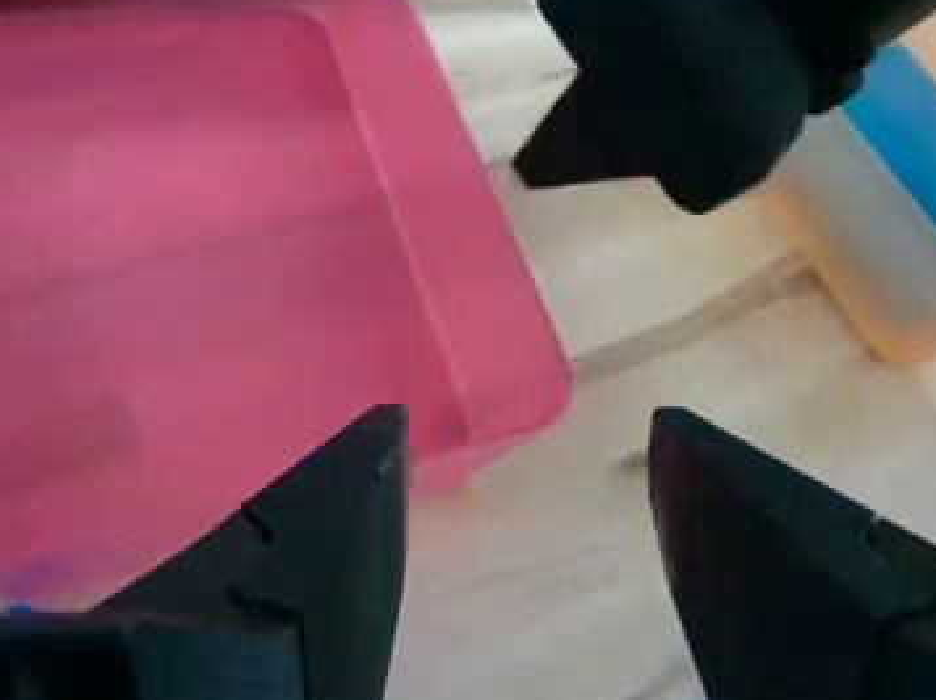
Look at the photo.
Relative to the hand, does the pink tray at column 184, row 258 fall on the left or right? left
How far away along the pointing direction is the pink tray at column 184, row 258 from the gripper fingertips? about 209mm
